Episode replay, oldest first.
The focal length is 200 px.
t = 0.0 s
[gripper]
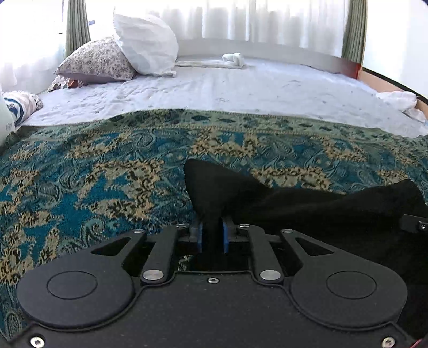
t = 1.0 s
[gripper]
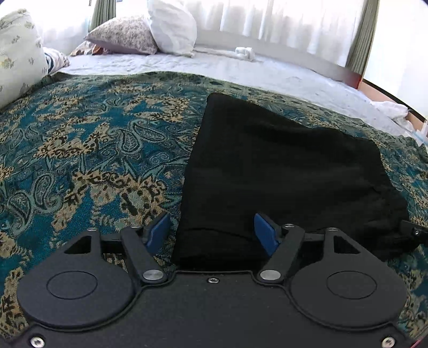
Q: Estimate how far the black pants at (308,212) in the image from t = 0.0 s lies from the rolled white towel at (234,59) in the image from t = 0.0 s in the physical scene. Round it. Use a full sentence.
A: In the real scene, the rolled white towel at (234,59) in the image from t = 0.0 s and the black pants at (308,212) in the image from t = 0.0 s are separated by 0.97 m, point to point.
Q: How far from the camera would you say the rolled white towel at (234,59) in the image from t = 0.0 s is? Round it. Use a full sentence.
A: The scene depth at the rolled white towel at (234,59) in the image from t = 0.0 s is 0.92 m.
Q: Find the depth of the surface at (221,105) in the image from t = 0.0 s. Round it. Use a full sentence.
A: The surface at (221,105) in the image from t = 0.0 s has a depth from the camera of 0.46 m.
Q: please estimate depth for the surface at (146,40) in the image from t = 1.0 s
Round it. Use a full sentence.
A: From the look of it, the surface at (146,40) in the image from t = 1.0 s is 0.79 m from the camera.
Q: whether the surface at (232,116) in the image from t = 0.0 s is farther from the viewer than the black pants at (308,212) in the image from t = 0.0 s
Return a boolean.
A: True
